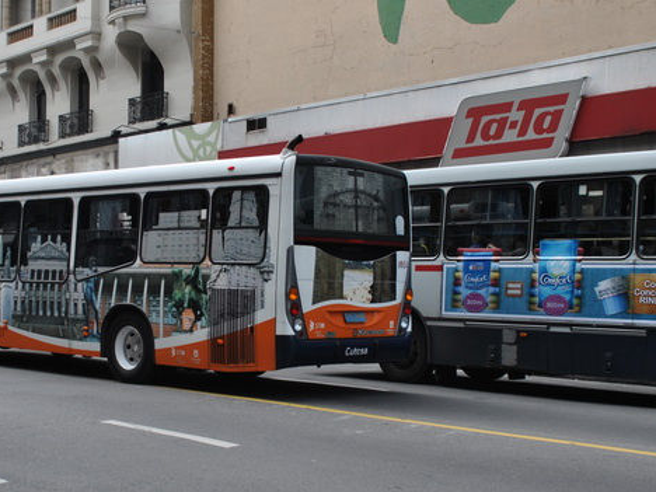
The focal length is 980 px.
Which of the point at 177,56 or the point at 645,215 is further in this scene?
the point at 177,56

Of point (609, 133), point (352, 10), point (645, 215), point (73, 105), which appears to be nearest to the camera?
point (645, 215)

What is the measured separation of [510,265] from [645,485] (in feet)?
21.5

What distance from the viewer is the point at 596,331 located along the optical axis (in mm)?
12612

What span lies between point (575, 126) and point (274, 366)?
1101cm

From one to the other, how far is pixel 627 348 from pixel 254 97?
17.1 meters

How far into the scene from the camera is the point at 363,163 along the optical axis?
41.0 feet

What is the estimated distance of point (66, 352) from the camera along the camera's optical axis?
14.2 metres

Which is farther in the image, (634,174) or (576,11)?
(576,11)

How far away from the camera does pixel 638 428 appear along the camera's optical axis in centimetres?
1016

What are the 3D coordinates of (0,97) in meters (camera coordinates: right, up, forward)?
(-12.23, 5.57, 35.87)

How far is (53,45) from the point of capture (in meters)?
31.9

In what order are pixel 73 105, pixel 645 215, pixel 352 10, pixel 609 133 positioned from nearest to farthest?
pixel 645 215 < pixel 609 133 < pixel 352 10 < pixel 73 105

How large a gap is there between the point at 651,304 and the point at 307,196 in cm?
431

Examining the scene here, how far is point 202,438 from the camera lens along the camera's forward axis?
343 inches

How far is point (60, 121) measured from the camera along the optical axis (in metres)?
32.4

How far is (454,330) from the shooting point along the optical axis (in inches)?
550

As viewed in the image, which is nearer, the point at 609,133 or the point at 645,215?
the point at 645,215

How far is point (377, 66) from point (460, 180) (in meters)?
10.9

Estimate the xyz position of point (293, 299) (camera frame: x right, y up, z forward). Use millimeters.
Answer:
(-406, -621, 11472)

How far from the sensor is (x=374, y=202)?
12535mm

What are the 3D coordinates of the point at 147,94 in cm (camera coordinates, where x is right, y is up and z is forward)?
(-556, 467, 3004)

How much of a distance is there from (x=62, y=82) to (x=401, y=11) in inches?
545
